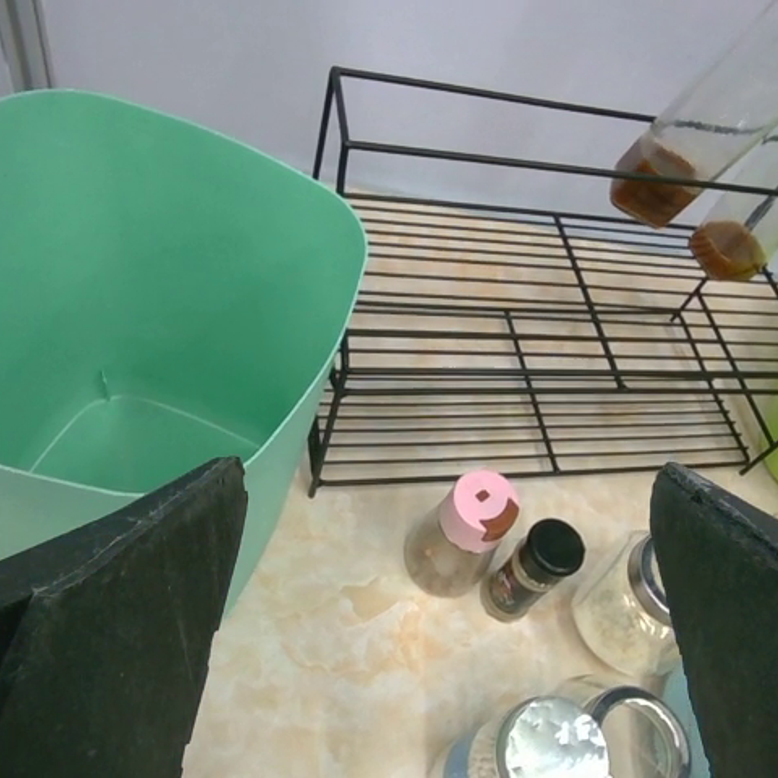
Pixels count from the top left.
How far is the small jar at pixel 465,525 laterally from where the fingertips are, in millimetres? 16 mm right
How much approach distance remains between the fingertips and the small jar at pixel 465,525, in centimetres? 14.6 cm
